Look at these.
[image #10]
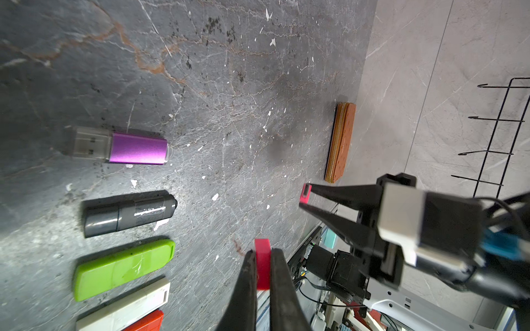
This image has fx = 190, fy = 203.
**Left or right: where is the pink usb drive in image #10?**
Left

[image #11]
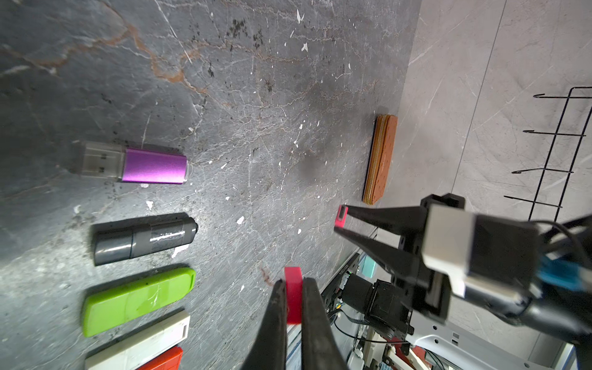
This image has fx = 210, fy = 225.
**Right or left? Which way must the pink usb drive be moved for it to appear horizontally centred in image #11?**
Right

